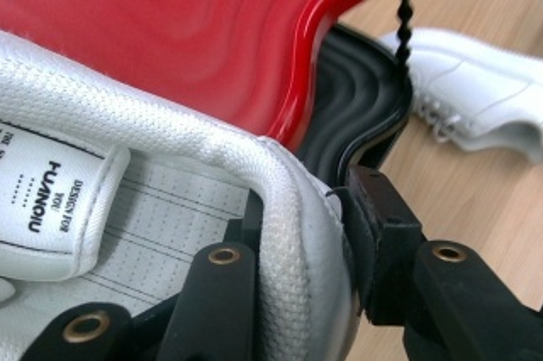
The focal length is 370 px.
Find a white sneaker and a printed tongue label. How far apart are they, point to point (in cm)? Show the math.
White sneaker: pixel (498, 97), depth: about 43.1 cm
Printed tongue label: pixel (19, 180), depth: about 11.9 cm
Gap across the image: about 35.3 cm
Depth gap = 43.1 - 11.9 = 31.2 cm
Total distance = sqrt(gap across the image^2 + depth gap^2) = sqrt(35.3^2 + 31.2^2) = 47.1 cm
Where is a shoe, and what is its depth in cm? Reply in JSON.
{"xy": [94, 180], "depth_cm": 12.9}
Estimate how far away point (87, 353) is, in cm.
5.5
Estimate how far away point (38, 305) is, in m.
0.144
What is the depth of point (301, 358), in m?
0.075
